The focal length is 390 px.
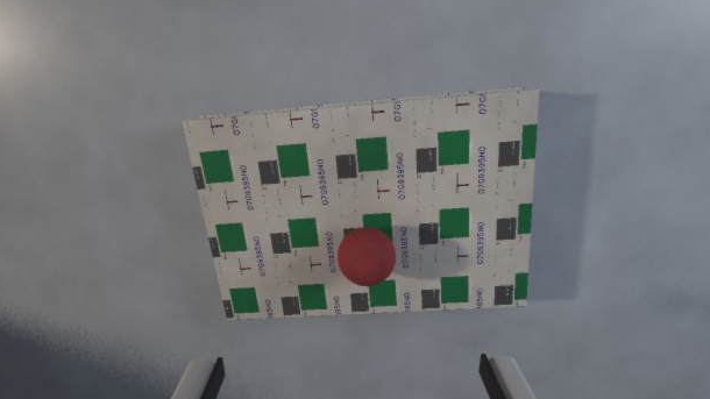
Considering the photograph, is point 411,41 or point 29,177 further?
point 29,177

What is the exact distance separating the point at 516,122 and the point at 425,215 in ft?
0.28

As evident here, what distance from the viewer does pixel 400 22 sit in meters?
0.26

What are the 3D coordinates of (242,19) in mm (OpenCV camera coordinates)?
(-77, -124, 265)

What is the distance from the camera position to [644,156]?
28.5 centimetres

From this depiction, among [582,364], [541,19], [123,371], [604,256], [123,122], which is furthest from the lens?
[123,371]

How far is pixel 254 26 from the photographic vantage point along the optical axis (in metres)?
0.27

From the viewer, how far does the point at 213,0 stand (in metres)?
0.26

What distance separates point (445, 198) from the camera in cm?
27.0

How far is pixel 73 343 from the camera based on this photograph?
14.25 inches

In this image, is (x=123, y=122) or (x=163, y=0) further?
(x=123, y=122)

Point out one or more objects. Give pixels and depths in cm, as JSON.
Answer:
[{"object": "ball", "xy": [366, 256], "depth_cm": 24.5}, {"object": "book", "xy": [377, 178], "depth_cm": 26.8}]

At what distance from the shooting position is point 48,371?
374 millimetres

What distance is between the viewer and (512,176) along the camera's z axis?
10.38 inches

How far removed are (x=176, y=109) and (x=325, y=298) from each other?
0.18m

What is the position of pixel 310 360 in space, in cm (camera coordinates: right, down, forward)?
(-4.1, 14.8, 35.7)

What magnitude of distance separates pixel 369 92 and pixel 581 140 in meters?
0.16

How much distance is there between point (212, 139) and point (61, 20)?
13.9cm
